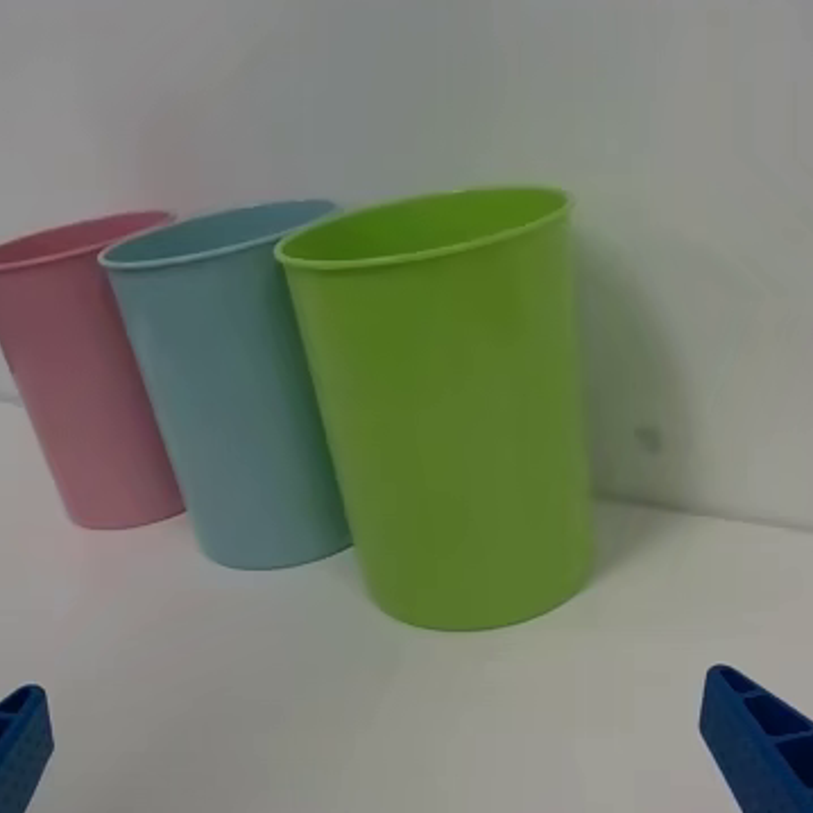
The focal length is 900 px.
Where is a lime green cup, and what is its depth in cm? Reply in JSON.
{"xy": [447, 377], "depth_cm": 44.9}
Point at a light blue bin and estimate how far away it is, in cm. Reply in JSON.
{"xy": [211, 324], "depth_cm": 53.5}
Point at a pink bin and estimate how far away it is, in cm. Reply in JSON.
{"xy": [62, 331], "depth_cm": 64.3}
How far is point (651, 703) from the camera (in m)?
0.435
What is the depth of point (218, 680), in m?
0.519
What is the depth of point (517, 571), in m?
0.504
